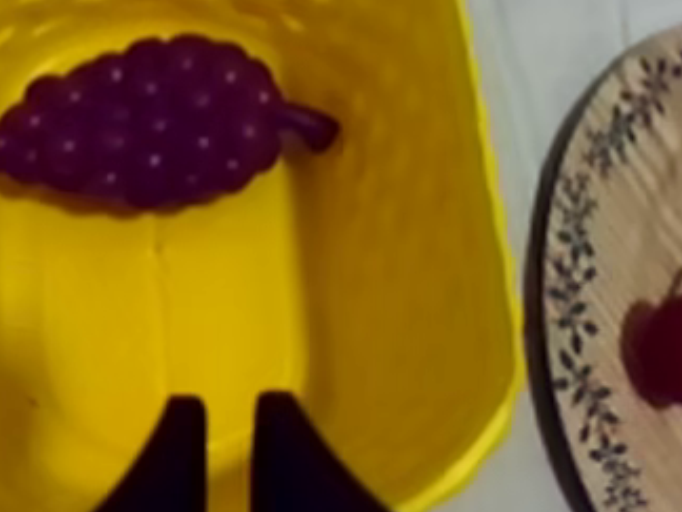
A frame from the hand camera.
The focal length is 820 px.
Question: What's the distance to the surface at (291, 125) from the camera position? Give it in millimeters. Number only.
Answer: 322

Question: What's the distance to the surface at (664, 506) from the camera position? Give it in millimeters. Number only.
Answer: 332

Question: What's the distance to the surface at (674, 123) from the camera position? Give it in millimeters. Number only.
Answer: 383

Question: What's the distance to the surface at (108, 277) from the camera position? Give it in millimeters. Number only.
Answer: 317

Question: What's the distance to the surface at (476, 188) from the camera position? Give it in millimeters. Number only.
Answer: 242

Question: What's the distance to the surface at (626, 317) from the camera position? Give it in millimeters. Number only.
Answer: 353

